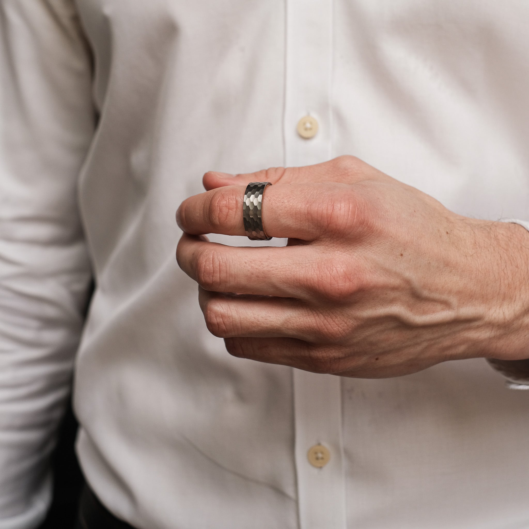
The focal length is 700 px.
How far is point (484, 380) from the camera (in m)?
0.34
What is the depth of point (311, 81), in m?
0.35
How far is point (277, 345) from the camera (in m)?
0.28
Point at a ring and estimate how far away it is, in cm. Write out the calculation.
Pixel: (254, 211)
Endpoints: (254, 182), (254, 240)
Apparent size = 240 - 182 = 58 px
Actual size: about 2.2 cm
Distance = focal length * actual size / apparent size = 700 * 2.2 / 58 = 26.6 cm
